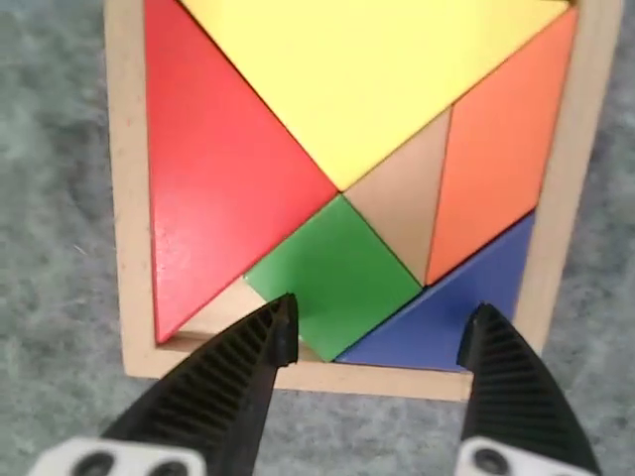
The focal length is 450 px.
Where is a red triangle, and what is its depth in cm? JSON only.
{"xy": [219, 179], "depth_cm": 11.7}
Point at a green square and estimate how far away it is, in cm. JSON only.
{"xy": [337, 277], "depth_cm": 12.3}
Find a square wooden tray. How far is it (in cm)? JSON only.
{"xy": [123, 198], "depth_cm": 11.9}
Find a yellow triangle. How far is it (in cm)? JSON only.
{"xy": [367, 69], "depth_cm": 10.9}
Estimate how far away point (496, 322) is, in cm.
10.9
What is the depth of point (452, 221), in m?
0.118
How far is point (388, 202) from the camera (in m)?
0.117
